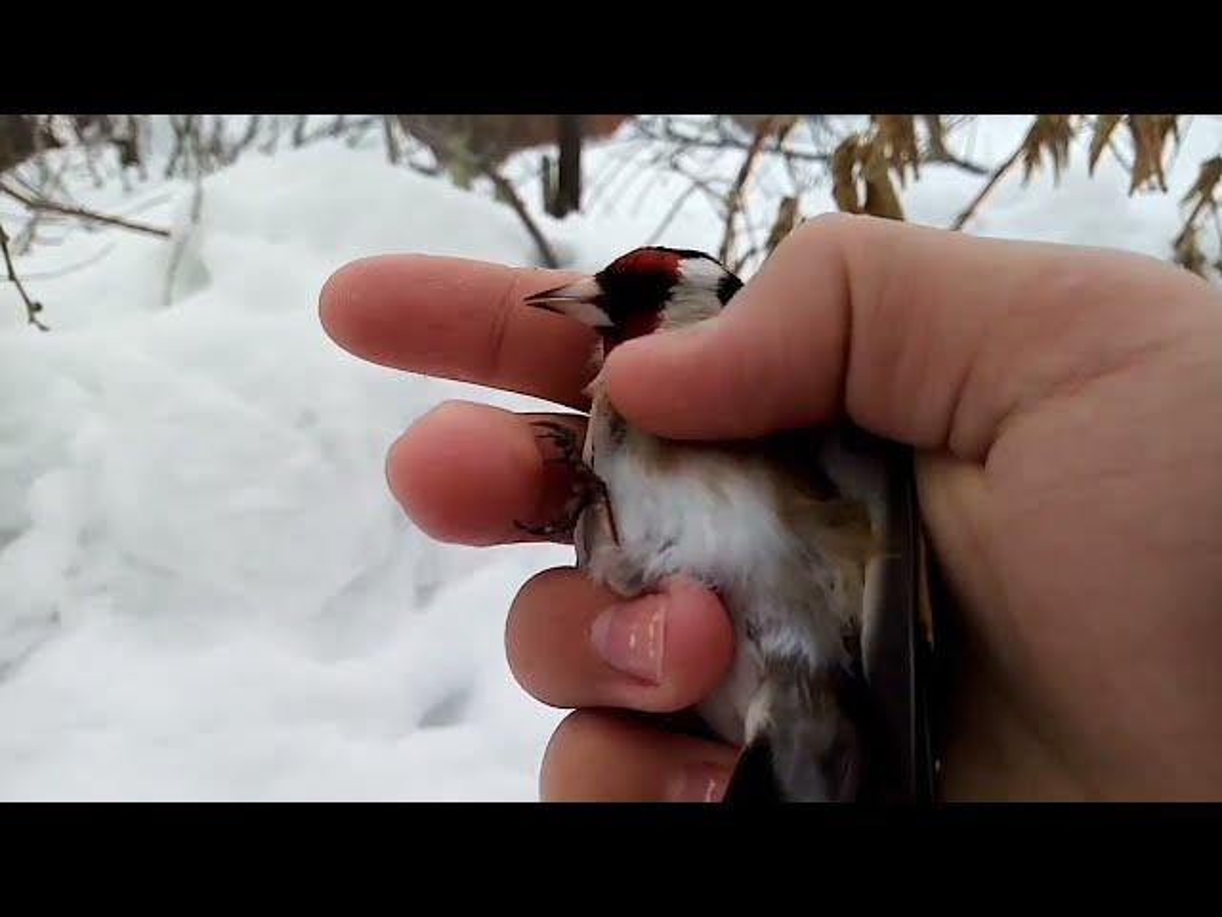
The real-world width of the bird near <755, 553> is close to 0.040 m.
